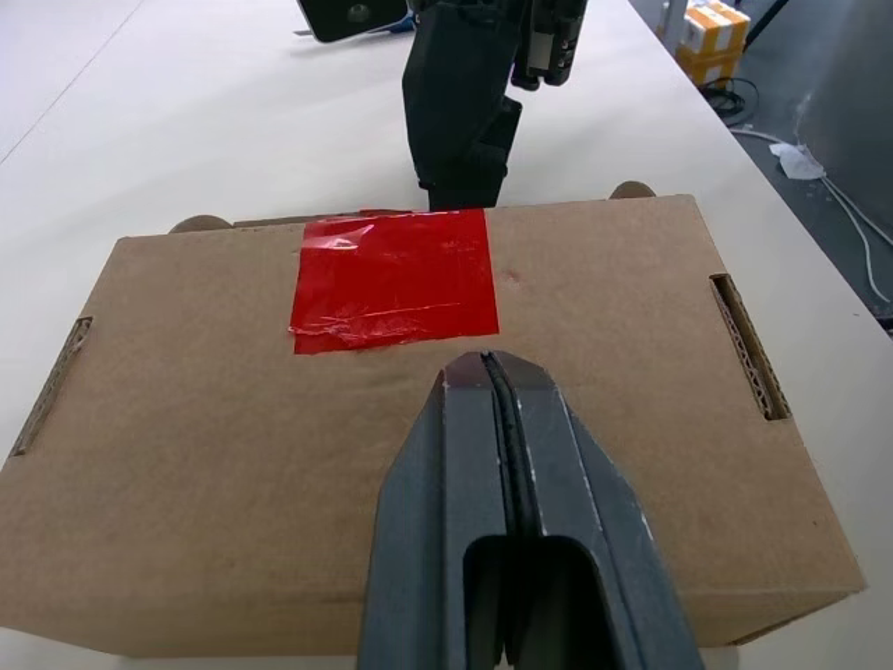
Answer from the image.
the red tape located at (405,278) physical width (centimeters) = 4
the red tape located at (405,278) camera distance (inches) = 5
